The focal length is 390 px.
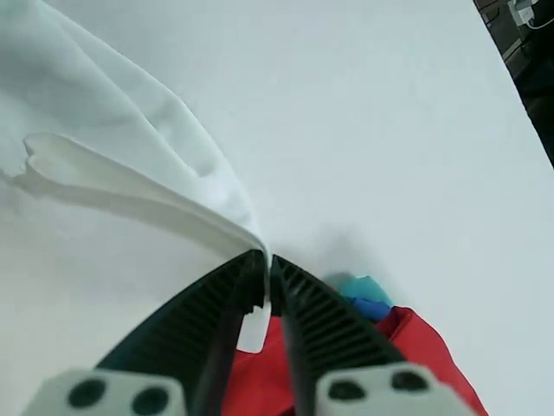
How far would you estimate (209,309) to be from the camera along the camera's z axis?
0.10 meters

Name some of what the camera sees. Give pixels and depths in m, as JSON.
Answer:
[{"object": "red shirt", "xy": [426, 348], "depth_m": 0.228}]

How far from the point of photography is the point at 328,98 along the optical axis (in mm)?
290

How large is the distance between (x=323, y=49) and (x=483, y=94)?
0.17 metres

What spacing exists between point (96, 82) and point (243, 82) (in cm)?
9.0

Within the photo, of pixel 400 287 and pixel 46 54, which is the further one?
pixel 400 287

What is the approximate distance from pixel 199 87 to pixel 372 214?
0.518 feet

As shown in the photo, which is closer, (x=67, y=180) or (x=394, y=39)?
(x=67, y=180)

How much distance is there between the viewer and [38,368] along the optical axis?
21.1 cm

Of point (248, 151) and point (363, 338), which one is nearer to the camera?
point (363, 338)

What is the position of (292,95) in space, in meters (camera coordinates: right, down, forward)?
(0.005, -0.080, 0.277)

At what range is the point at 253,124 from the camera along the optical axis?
0.869ft

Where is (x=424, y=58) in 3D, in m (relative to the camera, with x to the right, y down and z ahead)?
(0.117, -0.126, 0.329)

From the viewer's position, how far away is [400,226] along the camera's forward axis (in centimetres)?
31.6

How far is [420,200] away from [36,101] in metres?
0.28

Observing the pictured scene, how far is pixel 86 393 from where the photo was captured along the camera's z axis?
7.1cm

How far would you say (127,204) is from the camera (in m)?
0.23

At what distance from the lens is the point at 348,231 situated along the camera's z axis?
0.968ft
